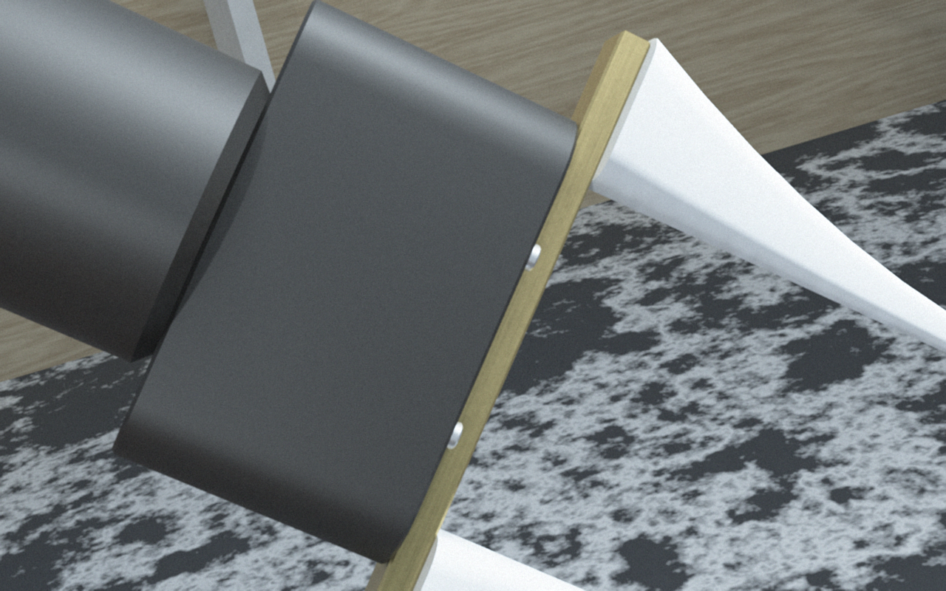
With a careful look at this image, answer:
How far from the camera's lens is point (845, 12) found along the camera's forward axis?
11.559 ft

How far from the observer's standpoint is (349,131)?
9.96 inches

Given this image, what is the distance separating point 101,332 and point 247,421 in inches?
1.11

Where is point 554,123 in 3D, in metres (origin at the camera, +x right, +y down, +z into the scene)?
(0.014, -0.030, 0.263)

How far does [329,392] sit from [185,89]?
0.056 meters

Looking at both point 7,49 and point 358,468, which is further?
point 358,468

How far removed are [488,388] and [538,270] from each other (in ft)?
0.074

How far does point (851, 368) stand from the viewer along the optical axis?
235.1cm

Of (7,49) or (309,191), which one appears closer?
(7,49)

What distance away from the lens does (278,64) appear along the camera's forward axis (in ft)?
10.705

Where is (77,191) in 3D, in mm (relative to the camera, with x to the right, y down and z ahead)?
(-61, -16, 231)

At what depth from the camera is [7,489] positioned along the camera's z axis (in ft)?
8.909

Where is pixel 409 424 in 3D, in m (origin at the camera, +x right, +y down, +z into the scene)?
(-0.011, 0.022, 0.256)

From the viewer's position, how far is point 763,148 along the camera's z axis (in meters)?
3.571

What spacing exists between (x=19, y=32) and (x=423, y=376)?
8.6 centimetres

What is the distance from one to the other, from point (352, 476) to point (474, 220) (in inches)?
1.91

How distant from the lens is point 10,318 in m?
3.285

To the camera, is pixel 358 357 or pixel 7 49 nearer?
pixel 7 49

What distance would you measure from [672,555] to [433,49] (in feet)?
5.502

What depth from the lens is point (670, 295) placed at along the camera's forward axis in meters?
2.837

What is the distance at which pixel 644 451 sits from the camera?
88.61 inches
